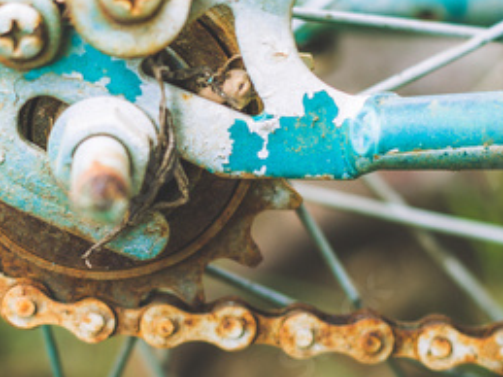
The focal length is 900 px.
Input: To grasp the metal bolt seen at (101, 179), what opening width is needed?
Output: 0.9 centimetres
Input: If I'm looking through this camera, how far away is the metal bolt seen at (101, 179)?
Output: 13.1 centimetres
